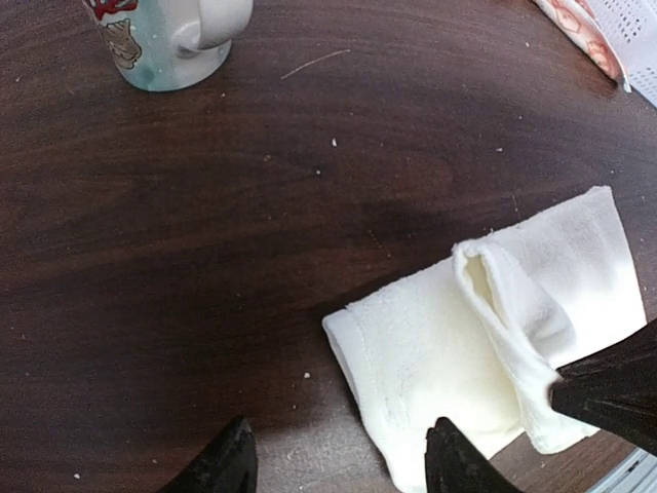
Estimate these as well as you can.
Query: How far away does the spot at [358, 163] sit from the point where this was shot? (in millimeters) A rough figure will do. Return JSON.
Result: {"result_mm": 191}
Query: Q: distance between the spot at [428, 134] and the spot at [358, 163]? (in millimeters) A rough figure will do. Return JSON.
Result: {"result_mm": 55}
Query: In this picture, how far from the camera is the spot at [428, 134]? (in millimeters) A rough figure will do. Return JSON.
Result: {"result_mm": 207}
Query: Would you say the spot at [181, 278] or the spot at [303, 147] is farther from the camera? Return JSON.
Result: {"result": "spot at [303, 147]"}
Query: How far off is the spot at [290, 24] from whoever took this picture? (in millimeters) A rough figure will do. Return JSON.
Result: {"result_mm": 201}
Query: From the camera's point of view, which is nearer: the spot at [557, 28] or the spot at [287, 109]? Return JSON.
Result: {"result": "spot at [287, 109]"}
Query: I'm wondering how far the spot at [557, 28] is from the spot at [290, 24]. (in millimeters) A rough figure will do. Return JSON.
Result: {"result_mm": 334}
